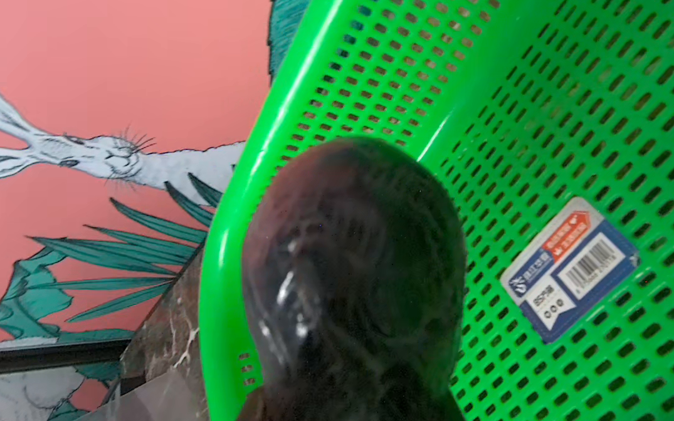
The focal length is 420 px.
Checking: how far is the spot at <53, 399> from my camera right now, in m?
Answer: approx. 0.777 meters
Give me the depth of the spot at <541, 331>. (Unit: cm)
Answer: approx. 19.9 centimeters
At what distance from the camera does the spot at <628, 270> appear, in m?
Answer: approx. 0.173 meters
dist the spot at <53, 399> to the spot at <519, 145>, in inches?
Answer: approx. 34.7 inches
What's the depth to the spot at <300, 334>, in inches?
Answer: approx. 2.7 inches
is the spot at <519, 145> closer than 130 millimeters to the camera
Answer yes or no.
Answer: no
